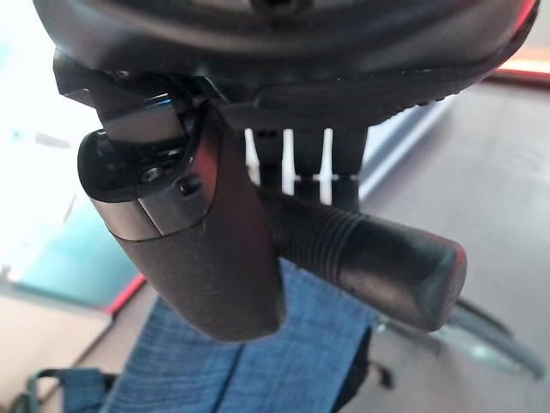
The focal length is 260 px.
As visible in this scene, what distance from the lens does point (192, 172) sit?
56mm

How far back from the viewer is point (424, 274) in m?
0.066

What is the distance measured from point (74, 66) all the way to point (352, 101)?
2.25 inches

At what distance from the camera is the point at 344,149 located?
0.119 metres

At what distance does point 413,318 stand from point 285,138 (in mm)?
89

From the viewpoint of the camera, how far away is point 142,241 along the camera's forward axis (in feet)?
0.202

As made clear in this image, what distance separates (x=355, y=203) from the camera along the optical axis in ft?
0.428

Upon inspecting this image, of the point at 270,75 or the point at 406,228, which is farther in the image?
the point at 406,228

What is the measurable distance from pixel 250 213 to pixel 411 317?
0.171 ft

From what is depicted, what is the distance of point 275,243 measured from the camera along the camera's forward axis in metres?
0.095

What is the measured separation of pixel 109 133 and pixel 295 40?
0.136 feet

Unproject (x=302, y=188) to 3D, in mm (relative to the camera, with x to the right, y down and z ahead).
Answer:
(14, -14, 132)

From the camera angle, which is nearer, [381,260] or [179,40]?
[179,40]

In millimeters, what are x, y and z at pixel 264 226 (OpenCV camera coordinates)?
(-4, 4, 81)

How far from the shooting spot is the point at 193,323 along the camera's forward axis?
81 millimetres

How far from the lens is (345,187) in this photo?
0.430 ft

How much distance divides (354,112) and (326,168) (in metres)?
0.064

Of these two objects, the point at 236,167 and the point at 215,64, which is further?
the point at 236,167

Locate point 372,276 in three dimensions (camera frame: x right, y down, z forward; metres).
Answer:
(0.028, 0.018, 0.076)

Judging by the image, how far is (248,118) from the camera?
0.250 feet

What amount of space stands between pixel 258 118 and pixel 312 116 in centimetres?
1.6
